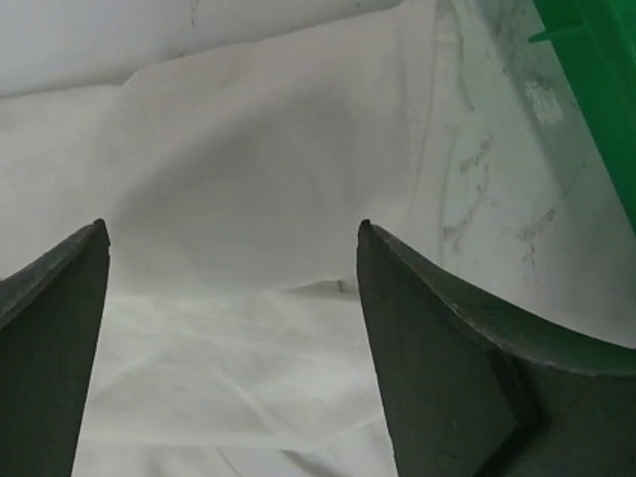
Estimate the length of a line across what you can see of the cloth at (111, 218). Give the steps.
True size ≈ 13.2 cm
Endpoints: (85, 88), (157, 443)
Apparent size = √((157 − 85)² + (443 − 88)²) = 362 px
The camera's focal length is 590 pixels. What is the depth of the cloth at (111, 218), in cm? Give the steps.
Depth = focal length × true size ÷ apparent size = 590 × 13.2 ÷ 362 = 21.5 cm
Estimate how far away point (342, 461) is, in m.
0.216
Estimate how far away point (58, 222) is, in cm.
21.2
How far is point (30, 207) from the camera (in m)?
0.212
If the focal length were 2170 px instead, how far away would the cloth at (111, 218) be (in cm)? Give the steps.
Depth = focal length × true size ÷ apparent size = 2170 × 13.2 ÷ 362 = 79.1 cm
